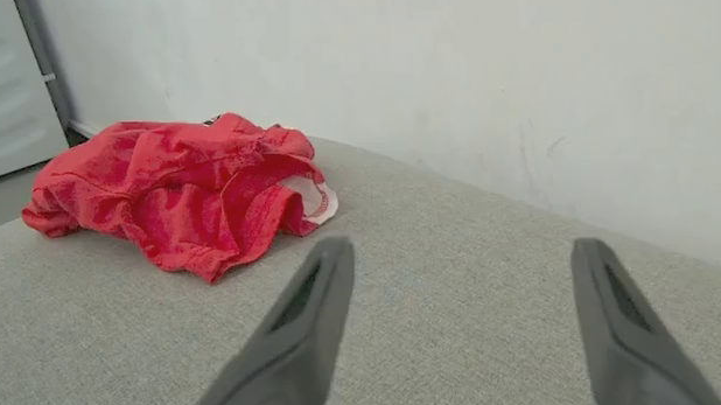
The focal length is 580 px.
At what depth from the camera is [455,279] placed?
332mm

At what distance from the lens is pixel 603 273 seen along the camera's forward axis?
0.09m

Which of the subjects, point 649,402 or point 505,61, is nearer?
point 649,402

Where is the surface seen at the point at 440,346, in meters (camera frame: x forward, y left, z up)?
(0.281, -0.039, -0.070)

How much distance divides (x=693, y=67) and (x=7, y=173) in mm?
1663

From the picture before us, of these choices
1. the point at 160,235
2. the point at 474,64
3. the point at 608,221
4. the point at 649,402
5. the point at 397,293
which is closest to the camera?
the point at 649,402

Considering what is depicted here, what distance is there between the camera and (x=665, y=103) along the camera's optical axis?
1.385 feet

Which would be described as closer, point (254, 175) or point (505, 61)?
point (254, 175)

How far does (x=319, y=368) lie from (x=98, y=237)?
38.9 centimetres

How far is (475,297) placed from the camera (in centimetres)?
31.5

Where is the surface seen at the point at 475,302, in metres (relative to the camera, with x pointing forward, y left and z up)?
(0.308, -0.062, -0.055)

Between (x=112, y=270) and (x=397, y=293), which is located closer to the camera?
(x=397, y=293)

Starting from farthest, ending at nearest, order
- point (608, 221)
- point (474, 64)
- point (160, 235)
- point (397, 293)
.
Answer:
1. point (474, 64)
2. point (608, 221)
3. point (160, 235)
4. point (397, 293)

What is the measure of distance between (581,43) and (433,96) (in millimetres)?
199

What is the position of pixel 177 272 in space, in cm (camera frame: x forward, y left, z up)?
(37.5, 10.9, -4.2)

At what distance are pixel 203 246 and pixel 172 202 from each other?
0.05 m

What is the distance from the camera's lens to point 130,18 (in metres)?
1.16

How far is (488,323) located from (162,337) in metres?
0.17

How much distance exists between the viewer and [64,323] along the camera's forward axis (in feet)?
1.14

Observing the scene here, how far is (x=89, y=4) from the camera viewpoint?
130.4 centimetres

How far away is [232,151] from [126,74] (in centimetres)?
103.7

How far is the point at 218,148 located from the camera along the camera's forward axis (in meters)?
0.40

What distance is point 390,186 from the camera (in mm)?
472
